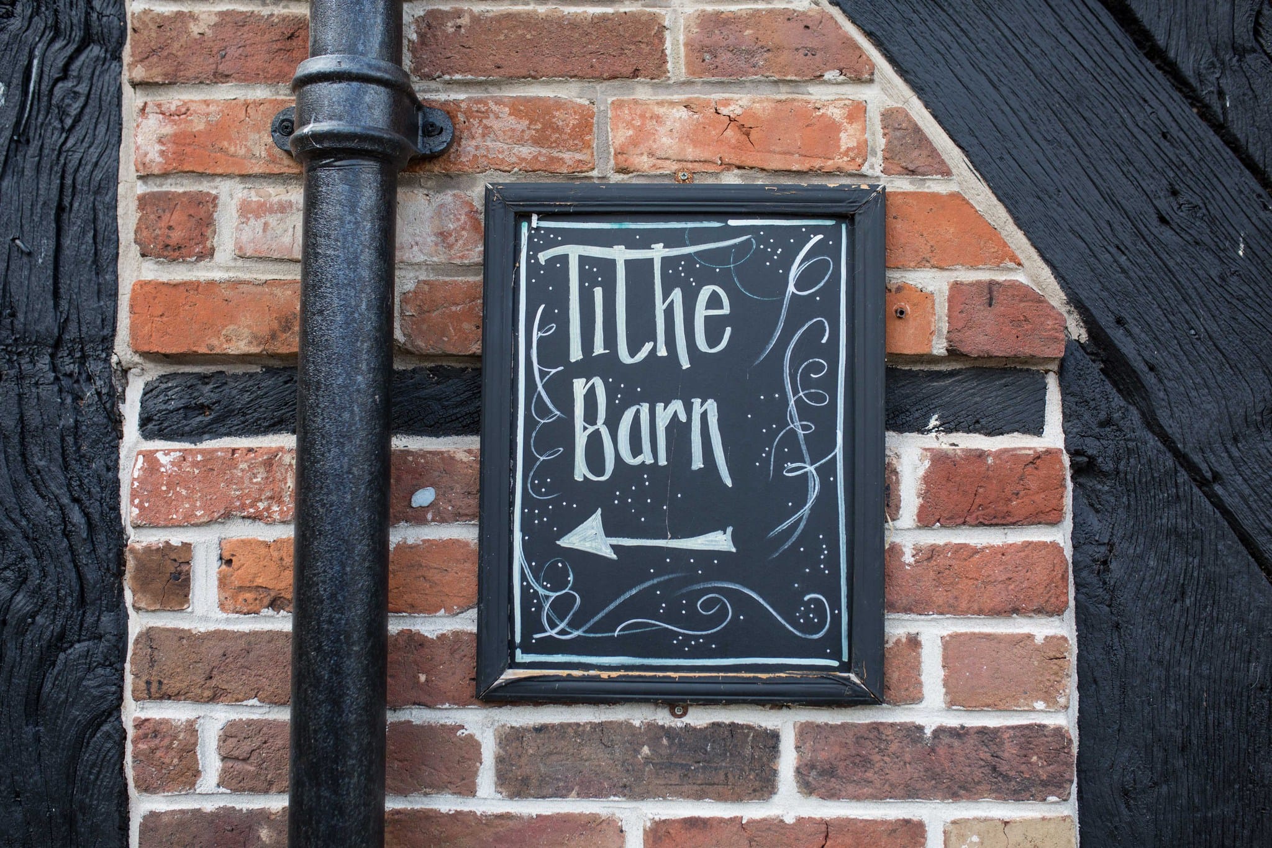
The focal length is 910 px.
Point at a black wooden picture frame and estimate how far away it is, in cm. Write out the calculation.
Location: (855, 446)
Edges: (683, 702), (691, 187)
Span in the image = sqrt((691 - 683)^2 + (702 - 187)^2) = 515 px
Physical span: about 43.3 cm
Distance from the camera = focal length * physical span / span in the image = 910 * 43.3 / 515 = 76.5 cm
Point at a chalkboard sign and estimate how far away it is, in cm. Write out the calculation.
Location: (681, 443)
Edges: (677, 698), (684, 187)
Span in the image = sqrt((684 - 677)^2 + (698 - 187)^2) = 511 px
Physical span: about 43.3 cm
Distance from the camera = focal length * physical span / span in the image = 910 * 43.3 / 511 = 77.1 cm
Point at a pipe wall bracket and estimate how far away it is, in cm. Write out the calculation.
Location: (359, 113)
Edges: (274, 116), (453, 126)
Span in the image = sqrt((453 - 274)^2 + (126 - 116)^2) = 179 px
Physical span: about 14.2 cm
Distance from the camera = focal length * physical span / span in the image = 910 * 14.2 / 179 = 72.2 cm
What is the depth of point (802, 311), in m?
0.78
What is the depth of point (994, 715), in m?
0.77
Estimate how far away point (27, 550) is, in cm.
78.9
